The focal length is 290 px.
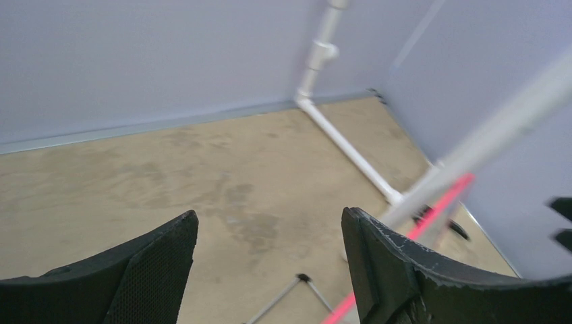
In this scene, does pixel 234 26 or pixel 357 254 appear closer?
pixel 357 254

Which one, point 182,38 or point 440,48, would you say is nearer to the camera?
point 182,38

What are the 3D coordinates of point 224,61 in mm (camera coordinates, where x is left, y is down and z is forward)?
(135, -212, 596)

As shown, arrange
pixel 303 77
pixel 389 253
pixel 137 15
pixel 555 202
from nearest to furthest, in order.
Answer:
1. pixel 389 253
2. pixel 555 202
3. pixel 137 15
4. pixel 303 77

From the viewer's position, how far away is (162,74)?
55.1 centimetres

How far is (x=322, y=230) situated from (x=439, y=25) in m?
0.620

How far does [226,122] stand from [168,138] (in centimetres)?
13.4

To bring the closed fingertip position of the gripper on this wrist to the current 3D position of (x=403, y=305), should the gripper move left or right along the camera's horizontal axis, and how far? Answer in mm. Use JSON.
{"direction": "right", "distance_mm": 38}

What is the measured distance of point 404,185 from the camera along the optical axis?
72.2 centimetres

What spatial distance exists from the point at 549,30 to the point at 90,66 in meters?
0.858

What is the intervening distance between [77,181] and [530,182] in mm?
929

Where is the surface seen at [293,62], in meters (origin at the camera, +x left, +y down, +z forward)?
(-0.008, -0.243, 0.690)

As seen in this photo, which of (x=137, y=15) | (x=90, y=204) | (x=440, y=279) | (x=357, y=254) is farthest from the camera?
(x=90, y=204)

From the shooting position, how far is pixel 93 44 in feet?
1.483

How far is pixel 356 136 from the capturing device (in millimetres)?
772

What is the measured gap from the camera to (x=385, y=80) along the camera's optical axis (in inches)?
36.95

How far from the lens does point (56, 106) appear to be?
505 millimetres

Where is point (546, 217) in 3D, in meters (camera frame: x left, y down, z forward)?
(-0.571, 0.117, 0.640)

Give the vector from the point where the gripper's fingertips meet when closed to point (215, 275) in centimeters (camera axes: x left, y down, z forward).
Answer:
(11.6, 15.9, 32.9)

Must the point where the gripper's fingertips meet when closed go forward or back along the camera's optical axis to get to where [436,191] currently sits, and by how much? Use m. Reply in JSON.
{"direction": "forward", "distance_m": 0.213}

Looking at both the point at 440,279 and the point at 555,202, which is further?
the point at 555,202

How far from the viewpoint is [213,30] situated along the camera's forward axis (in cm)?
52.9

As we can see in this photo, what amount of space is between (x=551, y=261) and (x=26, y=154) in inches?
42.72

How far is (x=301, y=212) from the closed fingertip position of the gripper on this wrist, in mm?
451

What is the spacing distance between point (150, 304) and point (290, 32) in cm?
61.7

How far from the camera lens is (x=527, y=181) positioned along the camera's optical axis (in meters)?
0.655

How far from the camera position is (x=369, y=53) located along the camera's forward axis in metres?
0.796
